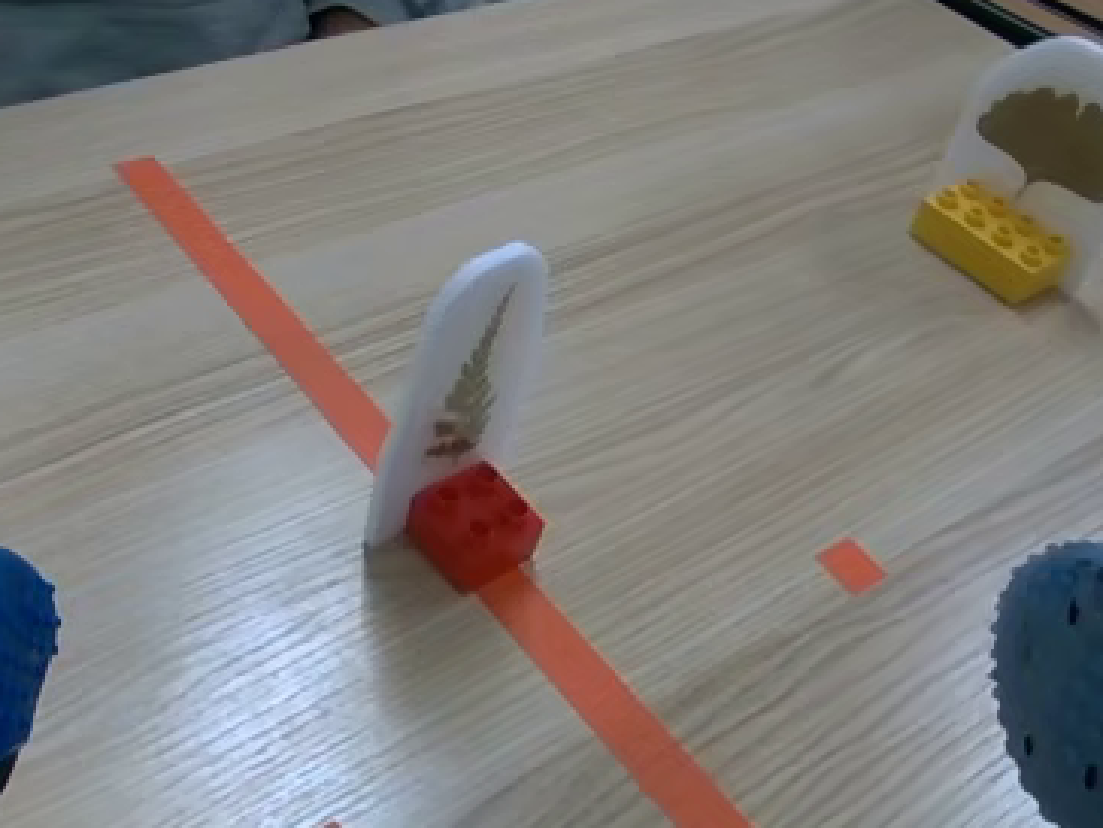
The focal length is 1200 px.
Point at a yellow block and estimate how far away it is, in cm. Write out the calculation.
Position in the image: (983, 235)
Edge pixels: (927, 200), (1054, 283)
Apparent span = sqrt((1054 - 927)^2 + (283 - 200)^2) = 152 px
Physical span ≈ 6.6 cm
Distance from the camera = focal length * physical span / apparent span = 1200 * 6.6 / 152 = 52.1 cm
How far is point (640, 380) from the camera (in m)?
0.459
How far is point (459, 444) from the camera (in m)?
0.372
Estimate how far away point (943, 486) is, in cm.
44.4
